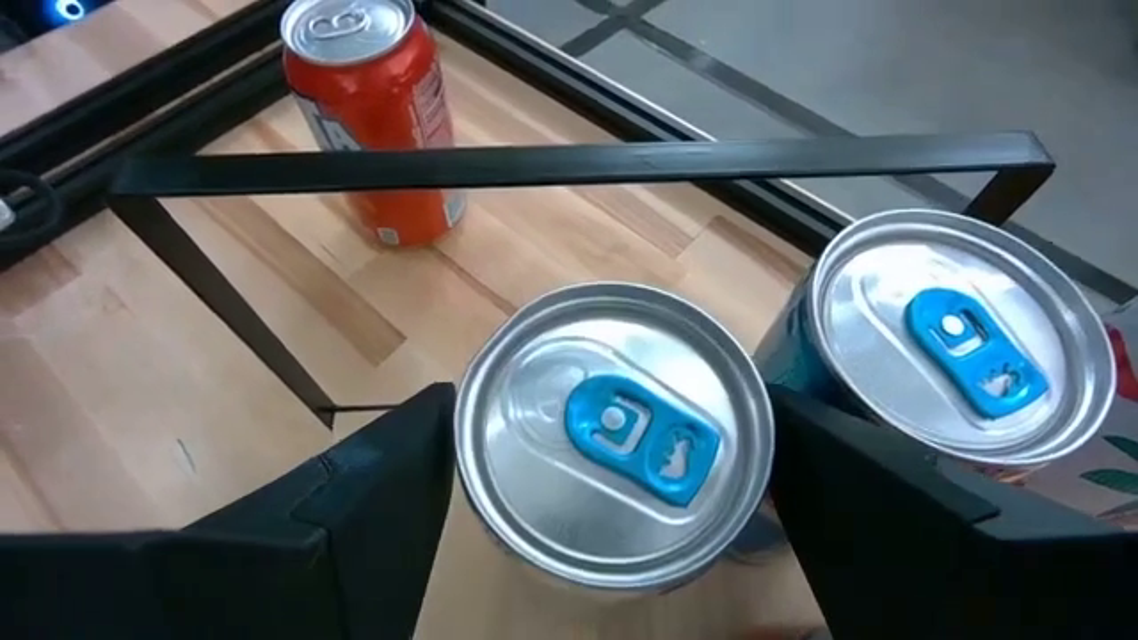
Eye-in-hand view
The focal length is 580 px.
Input: Would the red can seen at (361, 52) need a longer hook than the silver-topped can seen at (614, 427) to pull it in to the camera?
Output: yes
Input: If the silver-topped can seen at (614, 427) were picked up and set down right beside the red can seen at (361, 52), would it have moved mostly away from the camera or toward the camera?
Output: away from the camera
Input: Of the silver-topped can seen at (614, 427) and the red can seen at (361, 52), how many sit further right in the photo than the red can seen at (361, 52): none or one?
Output: one
Input: To shift a digital zoom from framing the red can seen at (361, 52) to framing the silver-topped can seen at (614, 427), which horizontal direction must the view pan in the image, left or right?
Output: right
